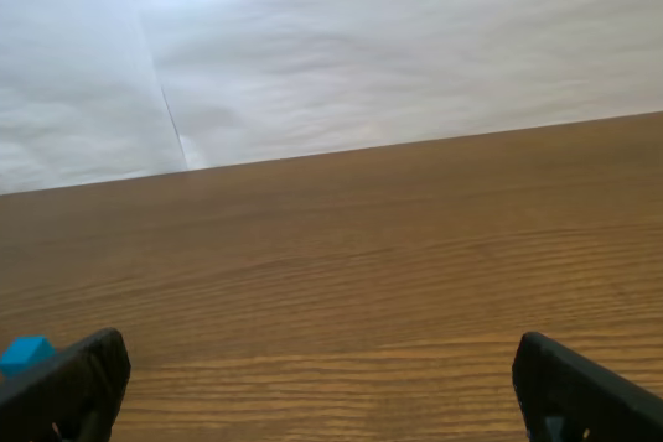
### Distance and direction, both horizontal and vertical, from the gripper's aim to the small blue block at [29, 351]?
I'd say 233mm to the left and 164mm down.

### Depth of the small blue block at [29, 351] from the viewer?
It's 320mm away.

